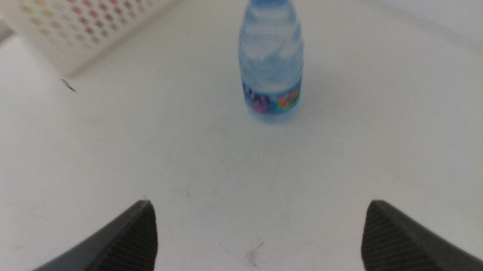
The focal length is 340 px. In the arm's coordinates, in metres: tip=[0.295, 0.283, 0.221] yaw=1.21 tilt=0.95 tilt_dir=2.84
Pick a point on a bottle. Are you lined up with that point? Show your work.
Bottle: pixel (275, 60)
Where the gripper would land, going straight down: below the picture
Error right in the picture ≈ 0.014 m
Error up in the picture ≈ 0.190 m
Picture right, in the arm's axes = (cos(yaw), sin(yaw)) = (cos(1.21), sin(1.21)) = (0.353, 0.936)
Picture up, in the arm's axes = (-sin(yaw), cos(yaw)) = (-0.936, 0.353)
Move = error right * picture right + error up * picture up = 0.014 * (0.353, 0.936) + 0.190 * (-0.936, 0.353) = (-0.173, 0.080) m
Goal = tip + move = (0.295, 0.283) + (-0.173, 0.080) = (0.122, 0.363) m
Length of the move = sqrt((-0.173)^2 + 0.080^2) = 0.191 m
Lined up (within 0.02 m)? 0.191 >= 0.02, so no
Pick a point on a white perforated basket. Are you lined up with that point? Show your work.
White perforated basket: pixel (71, 27)
Where the gripper would land, going straight down: below the picture
Error right in the picture ≈ -0.222 m
Error up in the picture ≈ 0.290 m
Picture right, in the arm's axes = (cos(yaw), sin(yaw)) = (cos(1.21), sin(1.21)) = (0.353, 0.936)
Picture up, in the arm's axes = (-sin(yaw), cos(yaw)) = (-0.936, 0.353)
Move = error right * picture right + error up * picture up = -0.222 * (0.353, 0.936) + 0.290 * (-0.936, 0.353) = (-0.350, -0.105) m
Goal = tip + move = (0.295, 0.283) + (-0.350, -0.105) = (-0.055, 0.178) m
Length of the move = sqrt((-0.350)^2 + (-0.105)^2) = 0.365 m
Lined up (within 0.02 m)? 0.365 >= 0.02, so no
